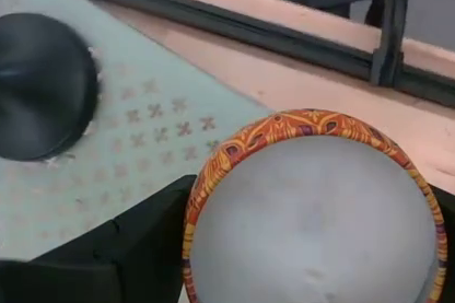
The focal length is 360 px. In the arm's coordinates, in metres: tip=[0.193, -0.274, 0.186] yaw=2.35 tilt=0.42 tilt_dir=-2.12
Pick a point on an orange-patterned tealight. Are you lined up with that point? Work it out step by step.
Orange-patterned tealight: at (313, 229)
Where the gripper would land: (302, 191)
Offset right in the image ≈ 0.003 m
Offset up in the image ≈ -0.006 m
Image right, in the arm's axes = (cos(yaw), sin(yaw)) = (cos(2.35), sin(2.35)) = (-0.703, 0.711)
Image up, in the arm's axes = (-sin(yaw), cos(yaw)) = (-0.711, -0.703)
Move = offset right · image right + offset up · image up = 0.003 · (-0.703, 0.711) + (-0.006) · (-0.711, -0.703) = (0.002, 0.006) m
New position = tip + move = (0.193, -0.274) + (0.002, 0.006) = (0.195, -0.268) m
Distance to move = √(0.002² + 0.006²) = 0.006 m
Lined up (within 0.02 m)? 0.006 < 0.02, so yes
